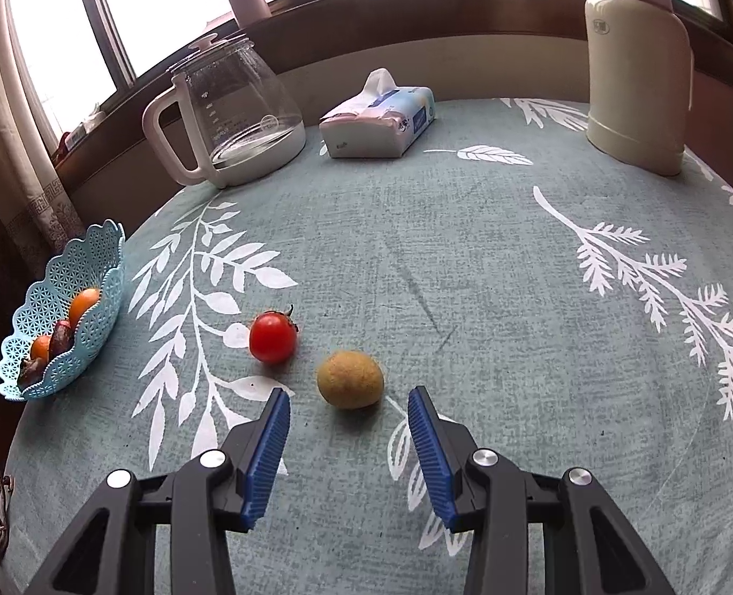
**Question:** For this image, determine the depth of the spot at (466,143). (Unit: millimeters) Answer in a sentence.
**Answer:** The camera is separated from the spot at (466,143) by 308 mm.

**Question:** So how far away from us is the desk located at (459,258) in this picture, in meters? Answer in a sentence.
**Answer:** The desk located at (459,258) lies at roughly 0.196 m from the camera.

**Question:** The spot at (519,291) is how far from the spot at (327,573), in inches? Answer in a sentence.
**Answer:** The estimated distance from the spot at (519,291) to the spot at (327,573) is 6.5 in.

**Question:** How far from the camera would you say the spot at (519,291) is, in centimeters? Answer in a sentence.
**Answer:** From the lens, the spot at (519,291) is about 16.8 cm away.

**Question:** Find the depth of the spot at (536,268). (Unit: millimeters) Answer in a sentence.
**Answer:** The spot at (536,268) is at a depth of 174 mm.

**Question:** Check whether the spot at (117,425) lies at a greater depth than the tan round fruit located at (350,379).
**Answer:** Yep

